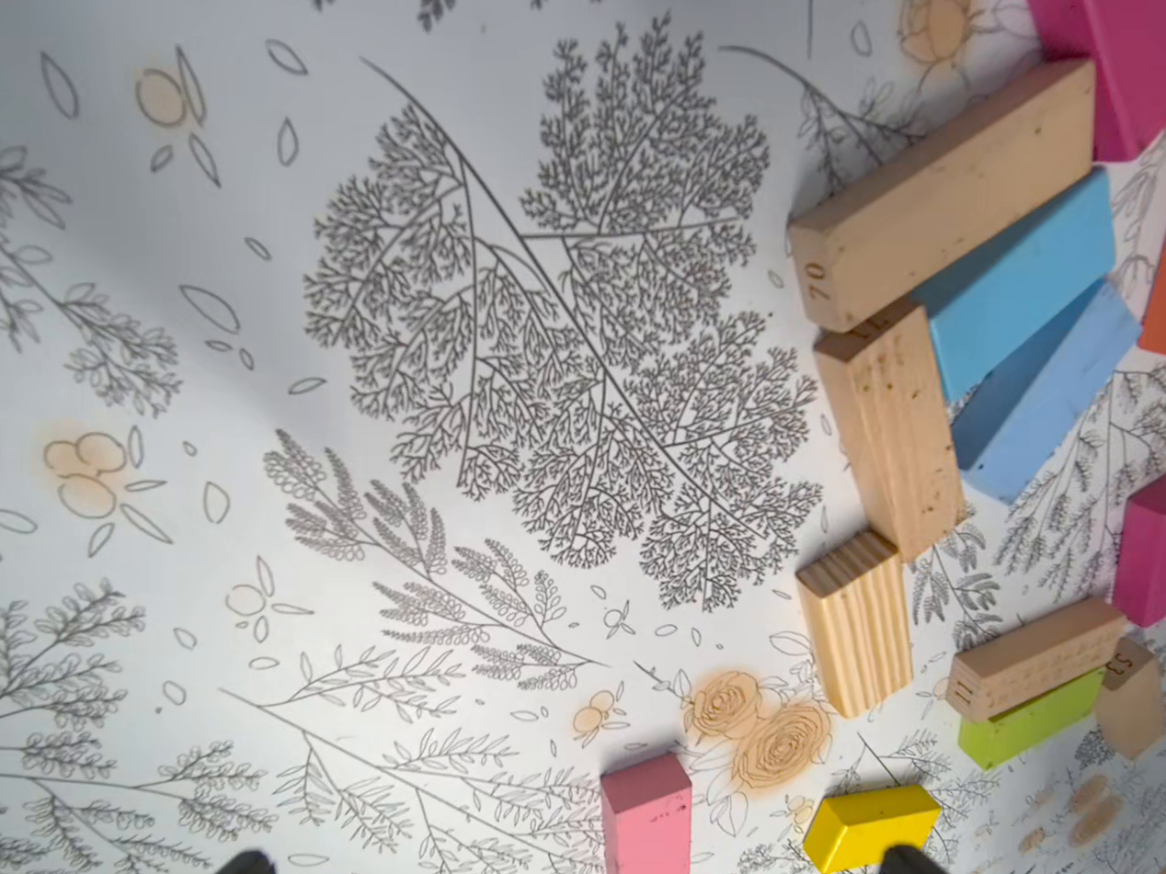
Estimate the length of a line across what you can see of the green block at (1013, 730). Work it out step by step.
Actual size ≈ 6.4 cm
Edges: (963, 750), (1096, 699)
Apparent size = √((1096 - 963)² + (750 - 699)²) = 142 px
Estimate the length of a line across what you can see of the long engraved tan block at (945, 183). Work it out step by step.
Actual size ≈ 2.8 cm
Edges: (919, 142), (983, 241)
Apparent size = √((983 - 919)² + (241 - 142)²) = 118 px
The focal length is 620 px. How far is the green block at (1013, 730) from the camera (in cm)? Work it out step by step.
Distance = focal length × actual size / apparent size = 620 × 6.4 / 142 = 27.9 cm
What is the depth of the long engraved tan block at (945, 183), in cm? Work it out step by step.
Distance = focal length × actual size / apparent size = 620 × 2.8 / 118 = 14.7 cm
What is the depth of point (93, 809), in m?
0.16
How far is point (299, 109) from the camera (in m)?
0.11
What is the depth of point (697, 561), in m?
0.19
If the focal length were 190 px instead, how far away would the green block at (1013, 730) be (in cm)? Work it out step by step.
Distance = focal length × actual size / apparent size = 190 × 6.4 / 142 = 8.6 cm
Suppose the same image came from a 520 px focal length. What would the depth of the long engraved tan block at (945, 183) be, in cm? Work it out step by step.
Distance = focal length × actual size / apparent size = 520 × 2.8 / 118 = 12.3 cm
